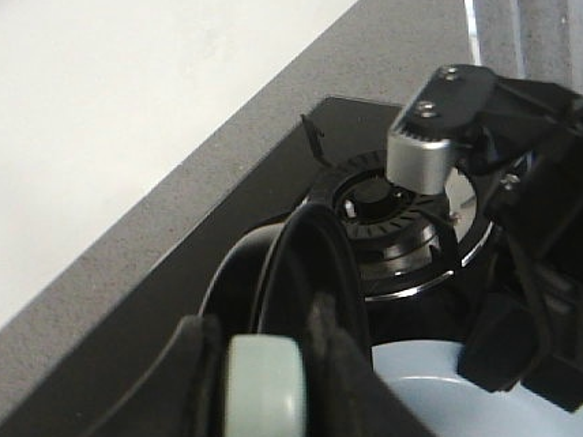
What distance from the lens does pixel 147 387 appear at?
9.3cm

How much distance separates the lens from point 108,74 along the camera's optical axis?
633mm

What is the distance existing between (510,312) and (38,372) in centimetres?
40.8

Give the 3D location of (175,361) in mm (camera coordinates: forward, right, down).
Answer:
(101, -18, 22)

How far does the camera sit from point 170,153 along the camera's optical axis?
718 millimetres

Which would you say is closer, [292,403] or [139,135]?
[292,403]

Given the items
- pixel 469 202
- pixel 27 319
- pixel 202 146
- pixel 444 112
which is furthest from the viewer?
pixel 202 146

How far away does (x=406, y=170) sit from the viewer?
0.252 metres

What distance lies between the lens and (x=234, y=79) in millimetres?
763

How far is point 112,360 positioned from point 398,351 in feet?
0.926

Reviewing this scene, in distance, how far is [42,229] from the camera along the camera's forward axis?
62.0cm

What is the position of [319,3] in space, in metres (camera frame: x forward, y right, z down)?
(0.843, 0.035, -0.270)

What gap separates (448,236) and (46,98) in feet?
1.203

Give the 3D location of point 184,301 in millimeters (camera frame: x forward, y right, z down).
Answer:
(562, -90, 70)

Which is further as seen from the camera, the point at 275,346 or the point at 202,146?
the point at 202,146

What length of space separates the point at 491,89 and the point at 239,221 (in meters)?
0.380

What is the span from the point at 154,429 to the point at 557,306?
0.198 m

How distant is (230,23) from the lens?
0.738 meters

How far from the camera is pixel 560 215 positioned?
0.843 ft

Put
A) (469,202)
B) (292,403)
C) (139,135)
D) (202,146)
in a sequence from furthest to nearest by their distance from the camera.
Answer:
1. (202,146)
2. (139,135)
3. (469,202)
4. (292,403)

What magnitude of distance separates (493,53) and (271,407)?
691 millimetres

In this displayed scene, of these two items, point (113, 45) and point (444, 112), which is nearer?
point (444, 112)

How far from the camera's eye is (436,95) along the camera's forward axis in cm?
26.3
